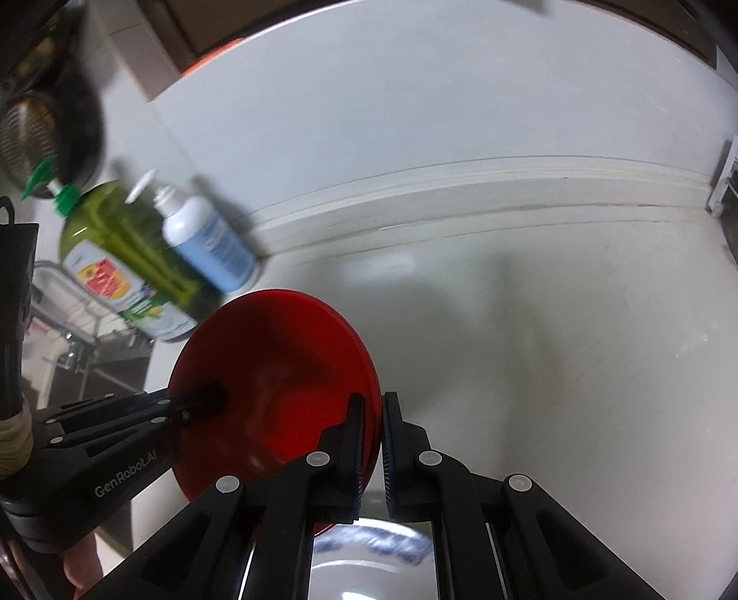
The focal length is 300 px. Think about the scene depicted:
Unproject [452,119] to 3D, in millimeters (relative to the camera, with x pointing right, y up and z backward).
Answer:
(76, 169, -230)

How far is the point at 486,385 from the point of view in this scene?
20.9cm

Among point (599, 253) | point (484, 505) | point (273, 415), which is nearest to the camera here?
point (484, 505)

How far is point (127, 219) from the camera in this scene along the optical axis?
20.8 cm

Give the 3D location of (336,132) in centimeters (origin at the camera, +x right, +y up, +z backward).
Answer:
(-3.0, 15.8, -24.5)

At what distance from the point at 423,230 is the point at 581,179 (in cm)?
20.1

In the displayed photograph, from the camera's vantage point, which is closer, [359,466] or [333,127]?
[359,466]

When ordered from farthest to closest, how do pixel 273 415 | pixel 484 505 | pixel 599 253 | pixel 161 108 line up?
pixel 599 253, pixel 161 108, pixel 273 415, pixel 484 505

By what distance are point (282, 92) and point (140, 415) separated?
260 millimetres

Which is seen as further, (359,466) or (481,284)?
(481,284)

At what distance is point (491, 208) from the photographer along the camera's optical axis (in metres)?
0.299

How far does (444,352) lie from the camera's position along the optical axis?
235 millimetres

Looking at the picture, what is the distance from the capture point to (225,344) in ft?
0.496

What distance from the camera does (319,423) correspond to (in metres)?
0.153

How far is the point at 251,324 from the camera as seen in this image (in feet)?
0.500

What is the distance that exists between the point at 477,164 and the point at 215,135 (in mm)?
265

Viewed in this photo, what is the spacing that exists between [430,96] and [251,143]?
0.174 metres

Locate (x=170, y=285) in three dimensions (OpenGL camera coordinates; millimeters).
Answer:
(-214, 19, -268)

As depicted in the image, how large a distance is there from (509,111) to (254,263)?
1.064ft

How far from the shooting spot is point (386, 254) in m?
0.310

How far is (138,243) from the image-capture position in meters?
0.223

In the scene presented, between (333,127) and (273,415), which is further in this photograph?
(333,127)

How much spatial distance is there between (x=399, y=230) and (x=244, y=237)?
0.187 m
